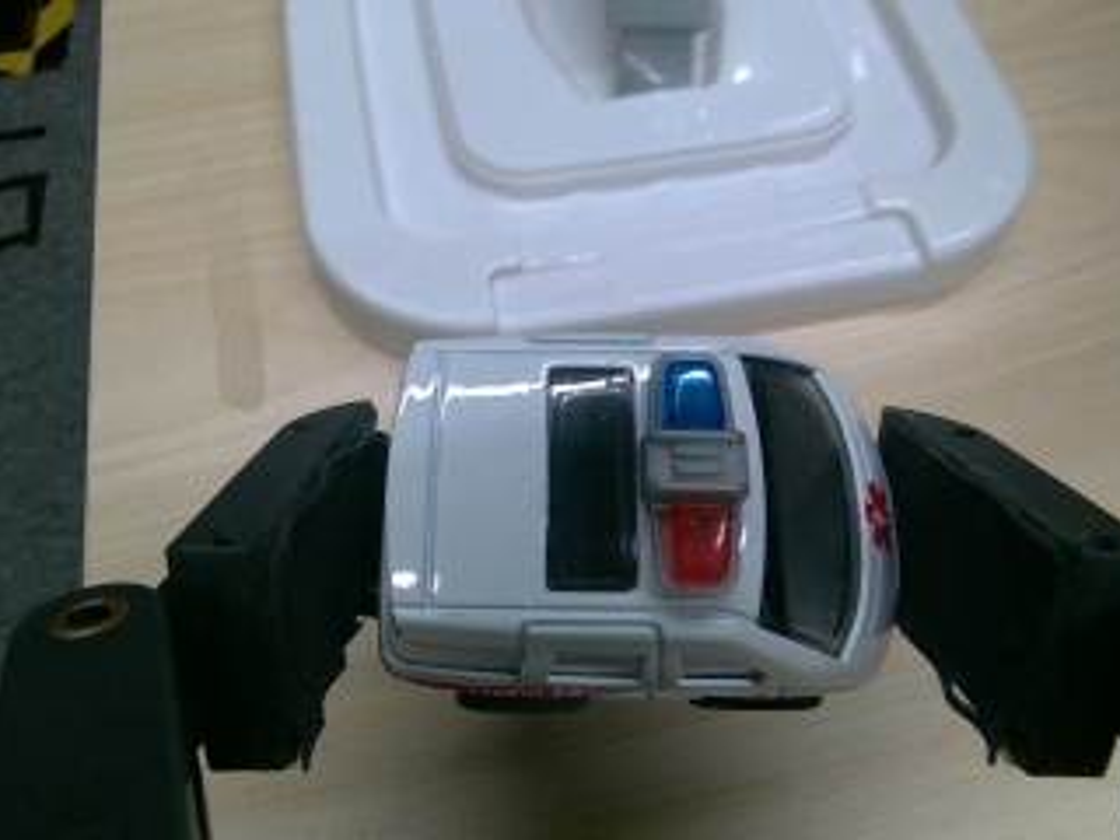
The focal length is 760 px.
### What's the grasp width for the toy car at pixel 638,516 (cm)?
I'd say 5.4 cm.

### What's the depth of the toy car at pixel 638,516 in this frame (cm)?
Roughly 7.8 cm from the viewpoint.

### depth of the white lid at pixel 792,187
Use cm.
It's 17.4 cm away.

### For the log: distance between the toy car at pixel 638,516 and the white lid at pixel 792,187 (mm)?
Approximately 123 mm.

